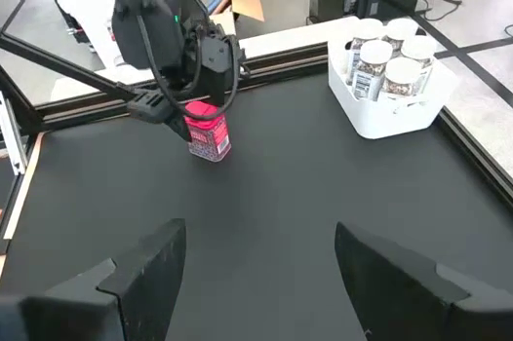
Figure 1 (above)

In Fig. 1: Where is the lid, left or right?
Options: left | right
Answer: right
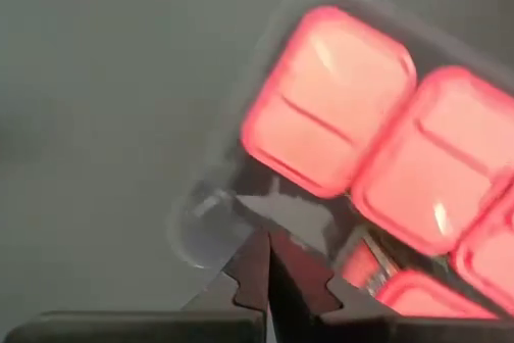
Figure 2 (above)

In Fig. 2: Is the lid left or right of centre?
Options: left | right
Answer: right
